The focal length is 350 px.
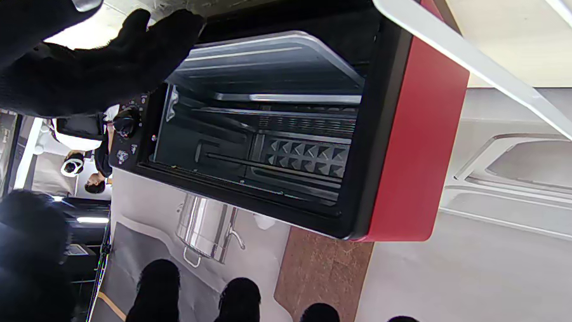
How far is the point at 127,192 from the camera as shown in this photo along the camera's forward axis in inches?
39.46

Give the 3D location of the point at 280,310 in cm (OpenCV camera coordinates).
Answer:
(-1.1, 26.2, 59.7)

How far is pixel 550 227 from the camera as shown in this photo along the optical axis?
0.421 meters

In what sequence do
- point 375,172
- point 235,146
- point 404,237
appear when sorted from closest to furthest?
point 375,172 < point 404,237 < point 235,146

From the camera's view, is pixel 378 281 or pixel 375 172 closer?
pixel 375 172

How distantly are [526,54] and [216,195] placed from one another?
1.011 feet

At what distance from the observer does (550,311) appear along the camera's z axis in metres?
0.409

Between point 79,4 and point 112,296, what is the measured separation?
3.485 feet

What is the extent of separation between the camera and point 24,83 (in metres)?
0.179

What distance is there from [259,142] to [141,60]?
275 mm

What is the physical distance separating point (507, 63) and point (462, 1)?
123mm

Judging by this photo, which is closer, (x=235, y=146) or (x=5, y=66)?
(x=5, y=66)

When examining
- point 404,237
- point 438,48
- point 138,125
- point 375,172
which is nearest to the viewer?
point 438,48

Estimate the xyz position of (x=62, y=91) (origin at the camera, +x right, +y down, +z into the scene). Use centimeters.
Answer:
(-13.2, -4.1, 19.2)

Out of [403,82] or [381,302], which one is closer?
[403,82]

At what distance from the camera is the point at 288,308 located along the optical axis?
1.923 feet

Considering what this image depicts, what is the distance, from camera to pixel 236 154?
47.4 centimetres

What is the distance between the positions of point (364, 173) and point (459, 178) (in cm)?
31.1

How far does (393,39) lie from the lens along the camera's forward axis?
218mm

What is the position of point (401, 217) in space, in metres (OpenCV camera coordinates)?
(0.084, 0.042, 0.268)

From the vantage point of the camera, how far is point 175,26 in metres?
0.231

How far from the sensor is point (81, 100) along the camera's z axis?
7.85 inches

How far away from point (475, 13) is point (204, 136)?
29.3 cm
